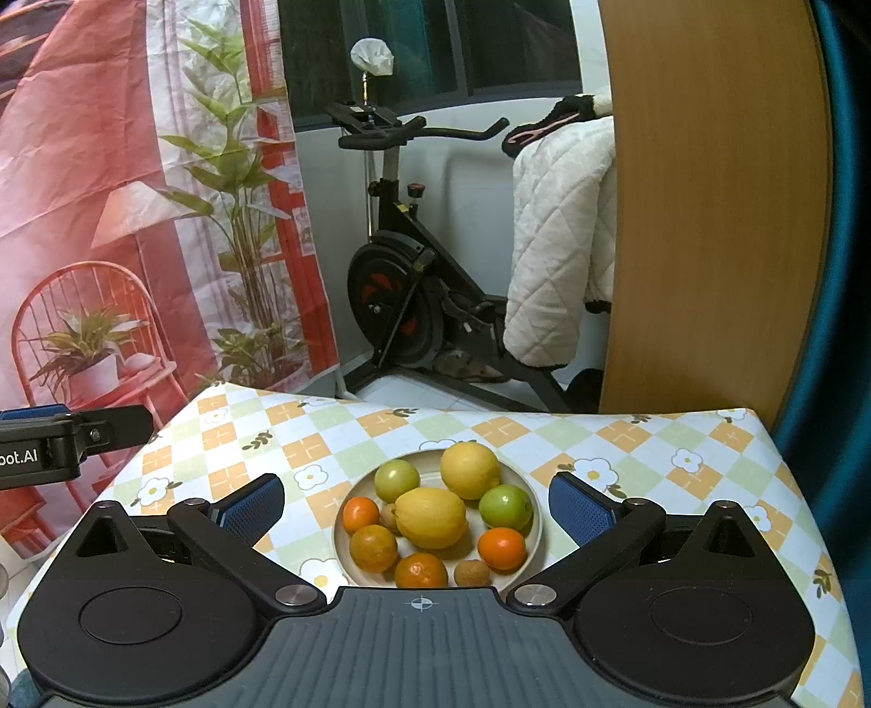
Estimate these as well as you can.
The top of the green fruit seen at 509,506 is 5 centimetres above the table.
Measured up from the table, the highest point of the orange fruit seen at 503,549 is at 3 centimetres.
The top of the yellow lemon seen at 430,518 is 5 centimetres above the table.
